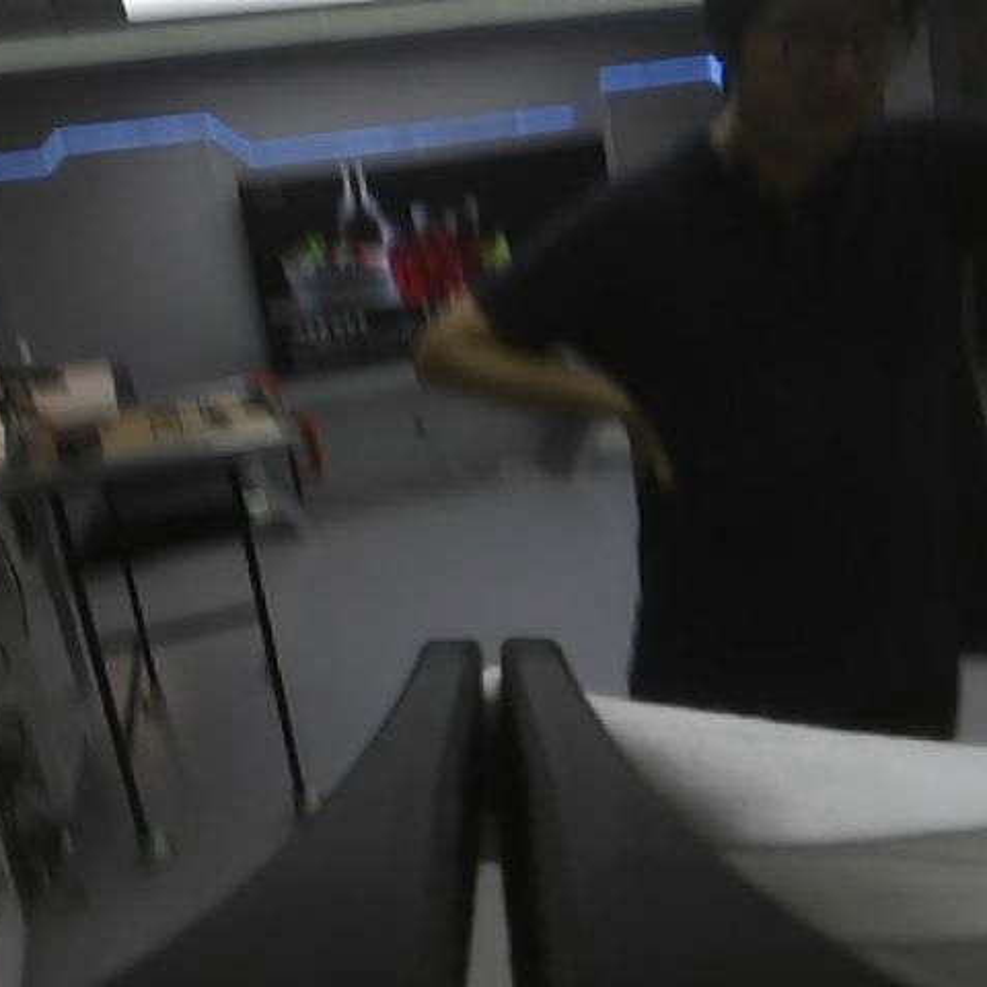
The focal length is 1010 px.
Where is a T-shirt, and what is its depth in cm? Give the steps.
Pixel: (786, 338)
Edges: (756, 177), (763, 677)
Size in the image = √((763 − 756)² + (677 − 177)²) = 500 px
Real size ≈ 46.5 cm
Depth = focal length × real size / size in the image = 1010 × 46.5 / 500 = 93.9 cm
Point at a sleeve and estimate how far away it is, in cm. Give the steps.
Pixel: (558, 297)
Edges: (507, 338), (626, 244)
Size in the image = √((626 − 507)² + (338 − 244)²) = 152 px
Real size ≈ 14.5 cm
Depth = focal length × real size / size in the image = 1010 × 14.5 / 152 = 96.3 cm
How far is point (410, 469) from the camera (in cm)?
471.0
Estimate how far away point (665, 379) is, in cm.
94.0
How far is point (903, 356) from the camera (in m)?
0.924
